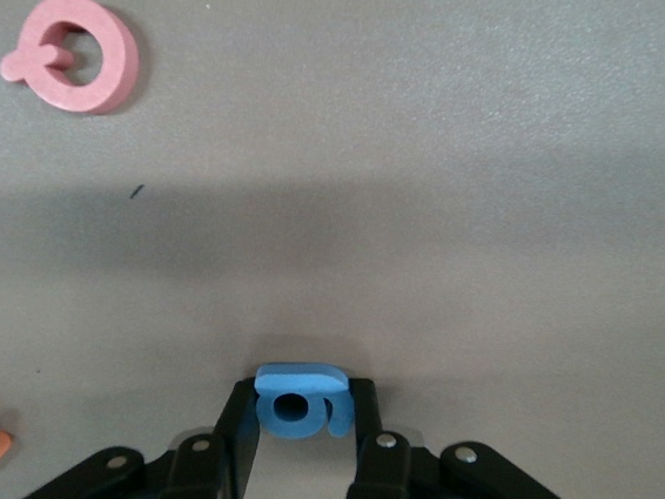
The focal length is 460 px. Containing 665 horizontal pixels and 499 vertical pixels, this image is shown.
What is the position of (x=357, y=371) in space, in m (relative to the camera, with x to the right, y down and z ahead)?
(0.009, 0.041, 0.155)

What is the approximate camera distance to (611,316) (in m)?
0.147

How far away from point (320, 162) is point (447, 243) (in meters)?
0.048

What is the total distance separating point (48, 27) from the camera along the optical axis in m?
0.130

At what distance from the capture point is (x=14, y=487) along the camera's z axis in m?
0.172

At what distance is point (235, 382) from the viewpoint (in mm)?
158

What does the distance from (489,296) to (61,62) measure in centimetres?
15.1

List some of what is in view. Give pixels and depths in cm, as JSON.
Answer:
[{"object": "blue letter", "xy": [295, 399], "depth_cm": 15.5}]

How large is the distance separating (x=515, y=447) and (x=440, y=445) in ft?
0.085

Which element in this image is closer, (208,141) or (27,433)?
(208,141)

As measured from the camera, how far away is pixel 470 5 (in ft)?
0.426

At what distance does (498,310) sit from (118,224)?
0.128m

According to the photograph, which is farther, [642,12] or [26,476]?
[26,476]

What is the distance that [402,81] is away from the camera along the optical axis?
0.443 ft

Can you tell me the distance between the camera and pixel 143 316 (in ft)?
0.508

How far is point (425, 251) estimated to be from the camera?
145mm

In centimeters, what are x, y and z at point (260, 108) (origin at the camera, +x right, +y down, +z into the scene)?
(-2.2, -4.3, 13.9)
